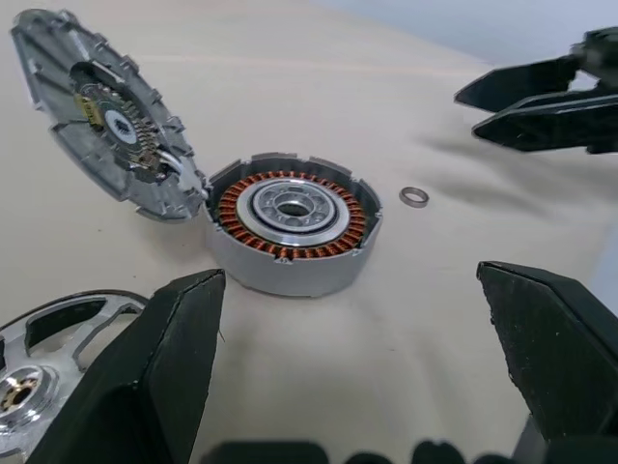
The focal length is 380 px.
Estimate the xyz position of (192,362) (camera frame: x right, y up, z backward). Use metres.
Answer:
(-0.024, -0.026, -0.077)

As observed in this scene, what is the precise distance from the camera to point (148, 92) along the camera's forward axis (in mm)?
167

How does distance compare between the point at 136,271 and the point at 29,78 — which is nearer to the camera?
the point at 29,78

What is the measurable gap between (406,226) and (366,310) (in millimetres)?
71

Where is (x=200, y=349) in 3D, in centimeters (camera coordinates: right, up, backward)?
(-2.4, -2.5, -8.3)

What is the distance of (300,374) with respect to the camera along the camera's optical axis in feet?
0.487

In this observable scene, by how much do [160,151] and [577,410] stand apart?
0.521ft

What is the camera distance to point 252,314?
165 millimetres

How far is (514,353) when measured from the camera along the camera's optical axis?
87 mm

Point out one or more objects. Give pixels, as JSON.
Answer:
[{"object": "small ring", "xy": [414, 195]}]

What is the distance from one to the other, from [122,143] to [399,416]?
14.8 cm

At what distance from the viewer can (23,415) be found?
0.104m

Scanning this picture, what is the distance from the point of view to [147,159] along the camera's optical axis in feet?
0.502

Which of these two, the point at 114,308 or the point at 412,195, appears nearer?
the point at 114,308

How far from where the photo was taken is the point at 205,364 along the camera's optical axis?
0.280 feet

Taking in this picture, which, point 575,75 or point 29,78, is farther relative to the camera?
point 575,75

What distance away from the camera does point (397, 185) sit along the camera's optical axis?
25.8 centimetres

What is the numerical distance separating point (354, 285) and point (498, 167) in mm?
192
